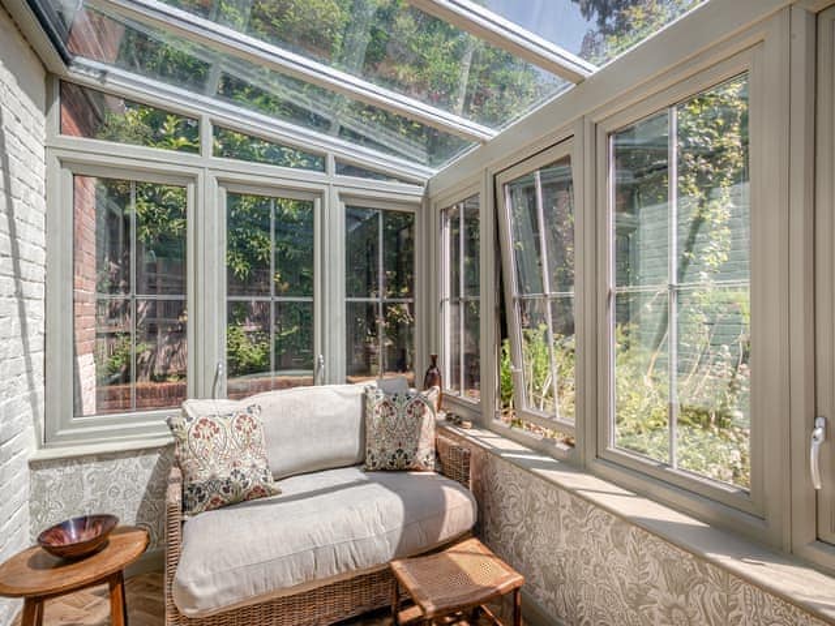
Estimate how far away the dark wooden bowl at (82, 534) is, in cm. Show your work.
Endpoints: (39, 545), (118, 519)
Real size ≈ 32.5 cm
Size in pixels = sqrt((118 - 39)^2 + (545 - 519)^2) = 83 px
Focal length ≈ 460 px
Depth = focal length * real size / size in pixels = 460 * 32.5 / 83 = 180.1 cm
